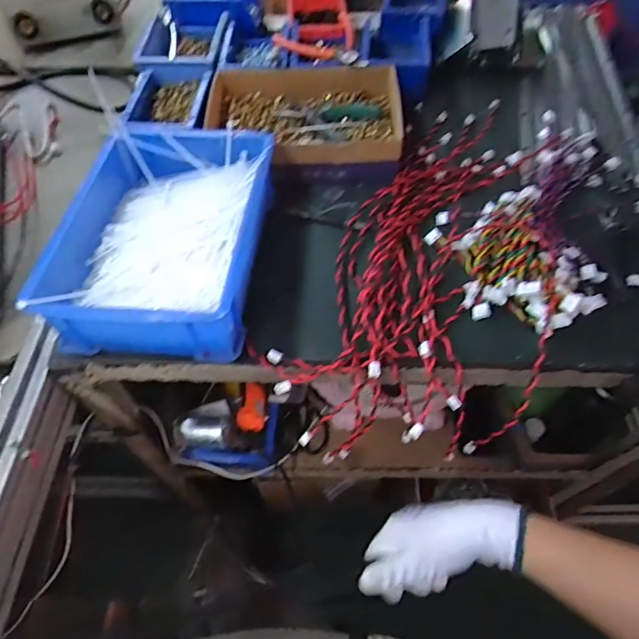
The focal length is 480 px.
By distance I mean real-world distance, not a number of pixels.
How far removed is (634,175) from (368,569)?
62.7 cm

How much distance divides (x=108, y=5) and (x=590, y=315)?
1006 millimetres

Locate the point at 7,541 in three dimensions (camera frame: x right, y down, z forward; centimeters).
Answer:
(-30.3, 21.6, 45.1)

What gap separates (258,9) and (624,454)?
38.91 inches

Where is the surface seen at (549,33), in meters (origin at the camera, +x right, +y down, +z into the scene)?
(0.405, -0.503, 0.884)

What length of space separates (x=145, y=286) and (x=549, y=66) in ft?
2.516

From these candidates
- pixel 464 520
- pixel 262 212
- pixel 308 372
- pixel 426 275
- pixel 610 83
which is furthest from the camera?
pixel 610 83

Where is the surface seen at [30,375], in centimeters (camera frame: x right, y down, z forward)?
(-31.9, 6.2, 52.2)

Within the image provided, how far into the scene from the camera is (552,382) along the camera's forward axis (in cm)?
55.2

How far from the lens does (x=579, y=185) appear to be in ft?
2.124

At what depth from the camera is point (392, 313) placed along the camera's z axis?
53.1cm

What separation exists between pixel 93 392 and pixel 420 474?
1.828ft

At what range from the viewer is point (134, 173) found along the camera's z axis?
63.7 cm

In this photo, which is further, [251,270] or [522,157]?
[522,157]

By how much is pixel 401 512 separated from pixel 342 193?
419 mm

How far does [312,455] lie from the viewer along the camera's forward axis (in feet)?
2.773

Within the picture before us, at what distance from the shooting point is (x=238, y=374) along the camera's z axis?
1.675 ft

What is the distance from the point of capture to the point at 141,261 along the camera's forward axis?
0.545m

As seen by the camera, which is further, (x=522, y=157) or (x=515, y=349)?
(x=522, y=157)

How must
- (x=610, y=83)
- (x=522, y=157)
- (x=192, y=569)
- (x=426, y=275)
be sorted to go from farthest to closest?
(x=192, y=569) → (x=610, y=83) → (x=522, y=157) → (x=426, y=275)

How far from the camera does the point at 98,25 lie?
94.9cm

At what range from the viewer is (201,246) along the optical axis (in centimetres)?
55.3

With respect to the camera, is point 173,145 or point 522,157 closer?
point 173,145
